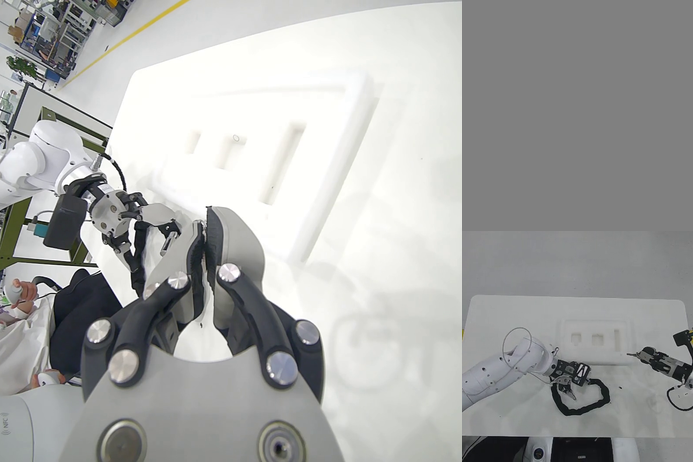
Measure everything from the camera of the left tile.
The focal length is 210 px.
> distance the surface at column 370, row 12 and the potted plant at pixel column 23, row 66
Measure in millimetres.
6945 millimetres.
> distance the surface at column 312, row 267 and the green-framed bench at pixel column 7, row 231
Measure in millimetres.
1141 millimetres.
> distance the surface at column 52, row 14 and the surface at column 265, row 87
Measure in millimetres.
6402 millimetres.
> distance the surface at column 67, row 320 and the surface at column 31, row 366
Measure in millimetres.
216 millimetres.
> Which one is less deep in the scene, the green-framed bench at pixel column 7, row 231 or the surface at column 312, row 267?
The surface at column 312, row 267.
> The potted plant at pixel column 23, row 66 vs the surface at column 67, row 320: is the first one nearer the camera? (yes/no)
No.
